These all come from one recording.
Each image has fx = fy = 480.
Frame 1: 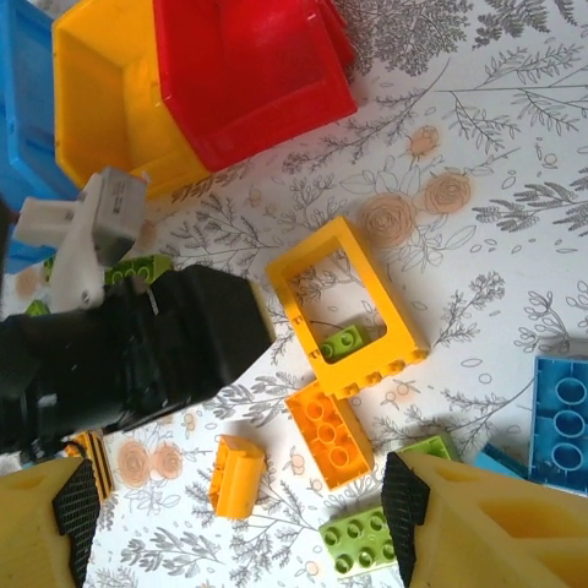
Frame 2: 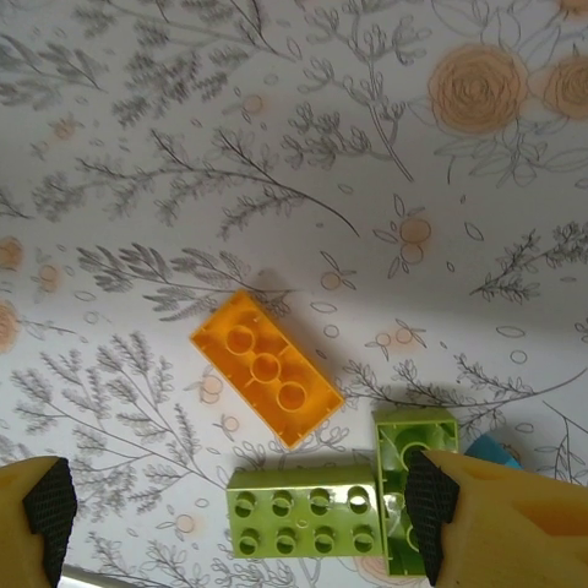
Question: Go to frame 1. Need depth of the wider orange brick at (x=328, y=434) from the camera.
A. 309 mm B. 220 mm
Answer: A.

